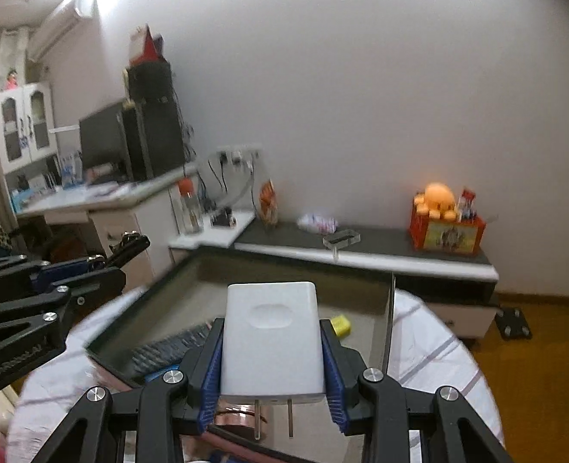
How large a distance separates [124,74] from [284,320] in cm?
131.3

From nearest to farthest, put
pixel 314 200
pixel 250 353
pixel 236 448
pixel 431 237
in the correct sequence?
1. pixel 250 353
2. pixel 236 448
3. pixel 431 237
4. pixel 314 200

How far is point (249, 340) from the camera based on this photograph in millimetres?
93

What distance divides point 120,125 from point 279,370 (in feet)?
4.141

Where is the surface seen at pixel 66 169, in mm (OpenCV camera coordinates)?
(-1689, -549, 1528)

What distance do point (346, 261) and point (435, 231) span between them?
1.362ft

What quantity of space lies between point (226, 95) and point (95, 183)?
3.109ft

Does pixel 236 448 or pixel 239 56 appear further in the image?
pixel 239 56

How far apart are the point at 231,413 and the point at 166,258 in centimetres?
108.4

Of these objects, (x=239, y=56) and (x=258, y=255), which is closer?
(x=258, y=255)

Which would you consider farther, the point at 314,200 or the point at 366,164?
the point at 314,200

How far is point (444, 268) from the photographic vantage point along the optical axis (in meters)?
0.904

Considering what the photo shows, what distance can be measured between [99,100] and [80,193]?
2.239 ft

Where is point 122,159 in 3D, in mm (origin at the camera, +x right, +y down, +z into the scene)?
(-881, -422, 1235)

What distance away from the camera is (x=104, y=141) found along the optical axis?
121.8cm

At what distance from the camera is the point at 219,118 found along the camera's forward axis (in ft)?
3.968

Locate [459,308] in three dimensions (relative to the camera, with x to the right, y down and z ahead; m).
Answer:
(0.720, 0.290, 0.877)

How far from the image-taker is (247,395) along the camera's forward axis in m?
0.078

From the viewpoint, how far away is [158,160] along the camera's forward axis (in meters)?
1.082

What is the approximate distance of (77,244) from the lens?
184.3 cm

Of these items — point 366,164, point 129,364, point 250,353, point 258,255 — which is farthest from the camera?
point 366,164

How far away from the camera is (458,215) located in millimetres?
968

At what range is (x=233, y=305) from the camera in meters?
0.105
